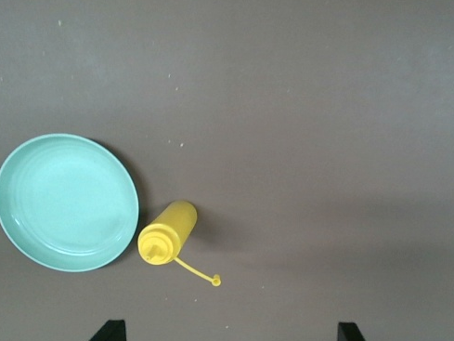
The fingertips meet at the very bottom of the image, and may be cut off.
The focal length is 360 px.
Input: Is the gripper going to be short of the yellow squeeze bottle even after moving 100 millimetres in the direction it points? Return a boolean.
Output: True
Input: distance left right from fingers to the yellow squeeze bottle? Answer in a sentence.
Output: The horizontal offset in the image from the tool tip to the yellow squeeze bottle is 92 millimetres to the left.
